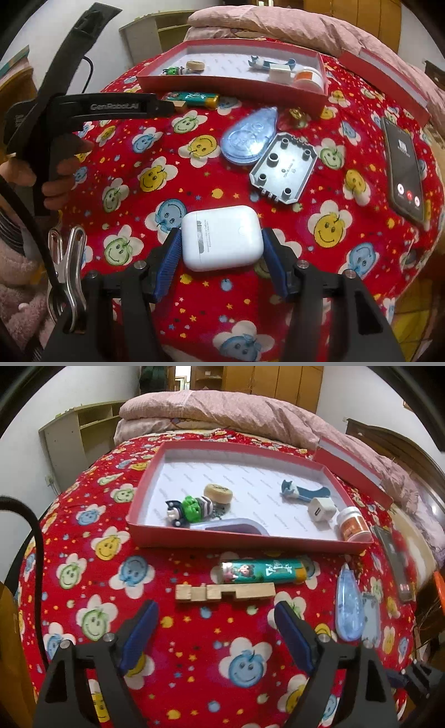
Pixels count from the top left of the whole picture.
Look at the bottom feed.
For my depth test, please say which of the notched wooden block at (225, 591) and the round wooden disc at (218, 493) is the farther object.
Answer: the round wooden disc
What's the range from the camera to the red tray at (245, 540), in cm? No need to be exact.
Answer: about 13 cm
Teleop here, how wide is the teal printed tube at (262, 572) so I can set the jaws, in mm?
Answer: about 20 mm
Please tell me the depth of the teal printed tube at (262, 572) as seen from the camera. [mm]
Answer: about 136 mm
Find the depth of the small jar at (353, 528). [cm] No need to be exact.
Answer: about 15 cm
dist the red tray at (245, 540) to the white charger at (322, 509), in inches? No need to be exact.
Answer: about 5 in
